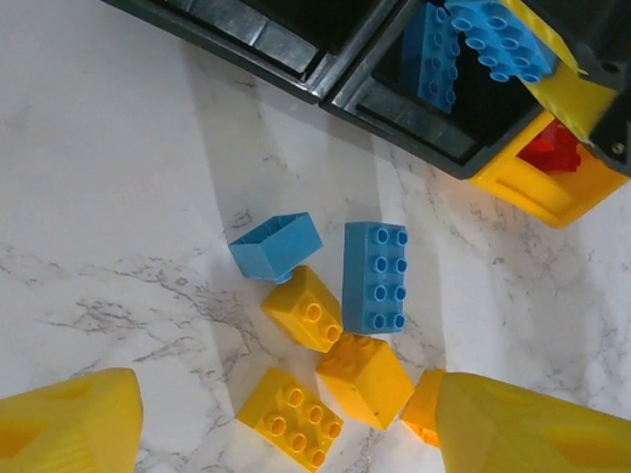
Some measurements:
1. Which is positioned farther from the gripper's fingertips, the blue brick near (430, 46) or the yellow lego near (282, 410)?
blue brick
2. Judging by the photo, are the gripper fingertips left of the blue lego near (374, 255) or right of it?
left
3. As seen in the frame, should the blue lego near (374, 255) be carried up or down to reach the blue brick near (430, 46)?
up
